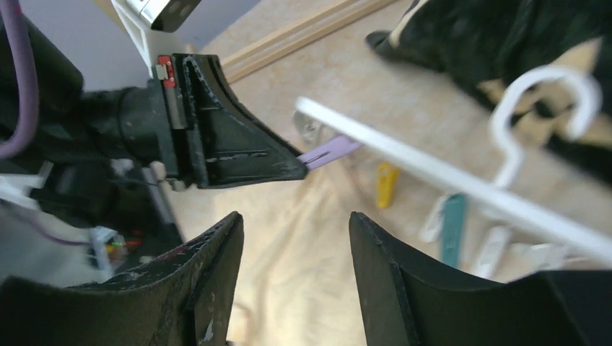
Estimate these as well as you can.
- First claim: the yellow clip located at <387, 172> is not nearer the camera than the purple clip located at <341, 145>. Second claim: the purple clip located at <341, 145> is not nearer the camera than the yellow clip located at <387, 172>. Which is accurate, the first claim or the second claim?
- The first claim.
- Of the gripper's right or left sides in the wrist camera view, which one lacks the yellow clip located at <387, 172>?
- Left.
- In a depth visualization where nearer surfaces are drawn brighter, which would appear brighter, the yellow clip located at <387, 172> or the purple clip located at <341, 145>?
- The purple clip.
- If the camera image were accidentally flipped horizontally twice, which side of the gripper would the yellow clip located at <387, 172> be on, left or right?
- Right.
